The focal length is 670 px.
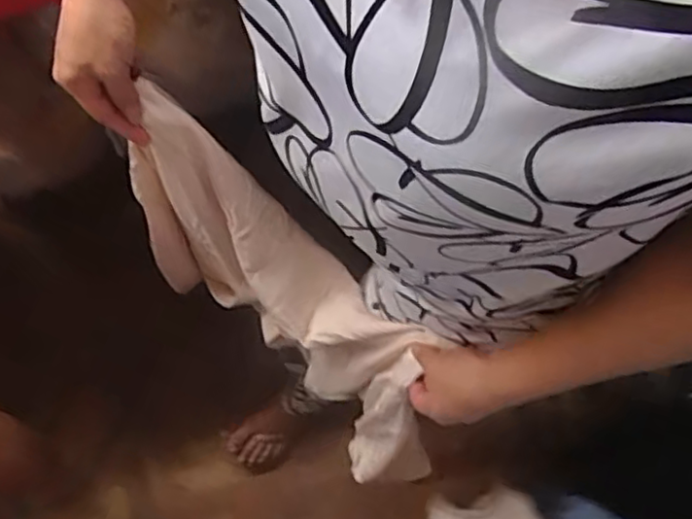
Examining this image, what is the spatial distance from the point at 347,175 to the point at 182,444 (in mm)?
923

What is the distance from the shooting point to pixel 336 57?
0.887ft

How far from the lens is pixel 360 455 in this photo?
0.86 m

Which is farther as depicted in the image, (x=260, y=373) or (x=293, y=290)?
(x=260, y=373)

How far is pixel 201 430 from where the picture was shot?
1148 mm

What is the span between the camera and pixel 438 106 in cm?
23.2

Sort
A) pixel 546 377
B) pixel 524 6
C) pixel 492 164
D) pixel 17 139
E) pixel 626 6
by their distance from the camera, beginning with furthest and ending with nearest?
pixel 17 139
pixel 546 377
pixel 492 164
pixel 524 6
pixel 626 6

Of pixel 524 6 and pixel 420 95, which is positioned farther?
pixel 420 95

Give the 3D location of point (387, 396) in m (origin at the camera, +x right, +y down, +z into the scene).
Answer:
(0.041, 0.136, 0.665)

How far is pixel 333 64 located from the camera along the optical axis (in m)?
0.28

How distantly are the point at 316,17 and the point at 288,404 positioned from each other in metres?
0.96

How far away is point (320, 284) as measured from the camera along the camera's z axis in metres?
0.75

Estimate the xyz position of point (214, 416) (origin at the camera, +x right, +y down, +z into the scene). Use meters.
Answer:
(-0.228, 0.272, 1.154)

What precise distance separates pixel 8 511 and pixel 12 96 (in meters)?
0.77

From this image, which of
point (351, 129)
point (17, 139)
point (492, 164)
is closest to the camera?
point (492, 164)

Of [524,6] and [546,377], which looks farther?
[546,377]

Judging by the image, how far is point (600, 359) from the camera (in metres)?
0.41

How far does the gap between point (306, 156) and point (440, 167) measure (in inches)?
5.00

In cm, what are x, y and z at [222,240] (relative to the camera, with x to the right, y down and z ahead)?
(-12.6, -1.9, 67.6)

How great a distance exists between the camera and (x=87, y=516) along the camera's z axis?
124.8 cm

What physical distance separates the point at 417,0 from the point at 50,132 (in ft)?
2.42

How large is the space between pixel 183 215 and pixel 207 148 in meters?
0.10

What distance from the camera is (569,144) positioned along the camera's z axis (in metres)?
0.21
